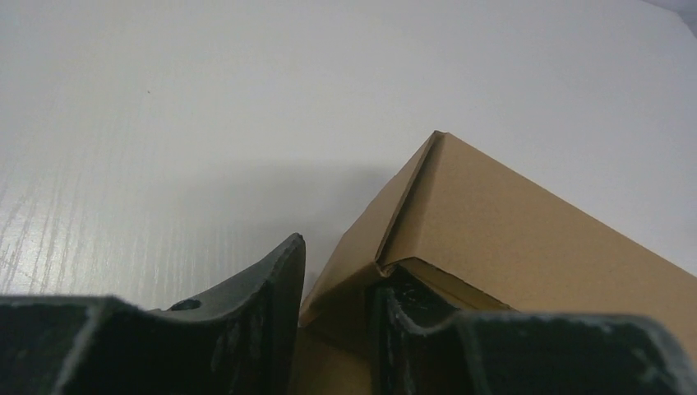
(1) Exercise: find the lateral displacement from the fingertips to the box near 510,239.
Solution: Roughly 5.5 centimetres right.
